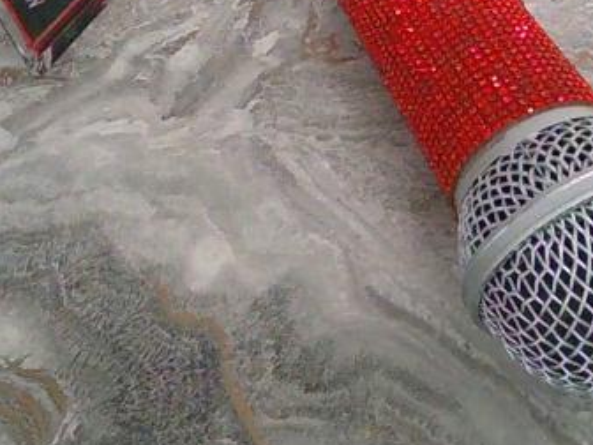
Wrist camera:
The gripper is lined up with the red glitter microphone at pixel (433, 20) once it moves 2.4 cm to the right and 2.9 cm up.
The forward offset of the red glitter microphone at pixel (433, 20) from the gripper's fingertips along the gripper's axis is 8.8 cm.
